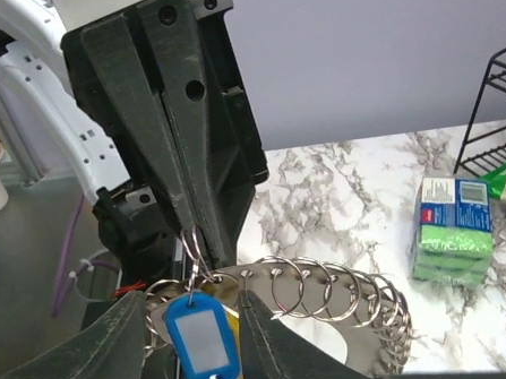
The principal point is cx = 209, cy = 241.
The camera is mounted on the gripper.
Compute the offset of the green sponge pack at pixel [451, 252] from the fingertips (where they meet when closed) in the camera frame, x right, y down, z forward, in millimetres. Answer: (271, -7, 335)
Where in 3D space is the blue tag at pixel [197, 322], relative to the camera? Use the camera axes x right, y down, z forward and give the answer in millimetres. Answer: (-4, 29, 157)
